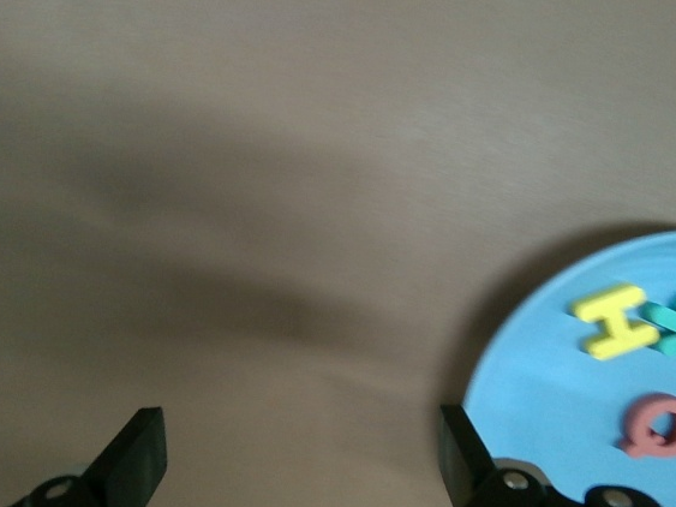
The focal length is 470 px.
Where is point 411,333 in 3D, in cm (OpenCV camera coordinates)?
(3.6, 4.0, 23.3)

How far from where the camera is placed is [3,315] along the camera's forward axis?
233mm

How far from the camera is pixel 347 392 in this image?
240 mm

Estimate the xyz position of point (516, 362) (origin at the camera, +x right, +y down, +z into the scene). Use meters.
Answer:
(0.087, 0.053, 0.227)

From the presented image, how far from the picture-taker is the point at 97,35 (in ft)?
0.67

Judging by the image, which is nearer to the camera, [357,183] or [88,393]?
[357,183]

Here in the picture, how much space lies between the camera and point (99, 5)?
0.663 ft

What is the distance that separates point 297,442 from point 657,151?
0.743 feet

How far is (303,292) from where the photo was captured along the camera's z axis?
0.23 meters

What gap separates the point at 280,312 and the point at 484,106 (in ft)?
0.45

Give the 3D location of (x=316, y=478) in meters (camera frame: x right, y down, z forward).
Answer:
(-0.012, 0.120, 0.250)

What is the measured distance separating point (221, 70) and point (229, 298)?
0.11 m

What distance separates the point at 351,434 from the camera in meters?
0.24

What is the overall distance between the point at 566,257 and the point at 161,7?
0.723 feet

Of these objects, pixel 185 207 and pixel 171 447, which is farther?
pixel 171 447

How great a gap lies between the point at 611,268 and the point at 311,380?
0.502 feet

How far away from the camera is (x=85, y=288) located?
0.23 metres

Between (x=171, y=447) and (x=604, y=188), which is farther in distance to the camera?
(x=171, y=447)

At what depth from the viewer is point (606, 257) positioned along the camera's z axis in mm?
199

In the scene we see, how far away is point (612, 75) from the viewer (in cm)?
20.7
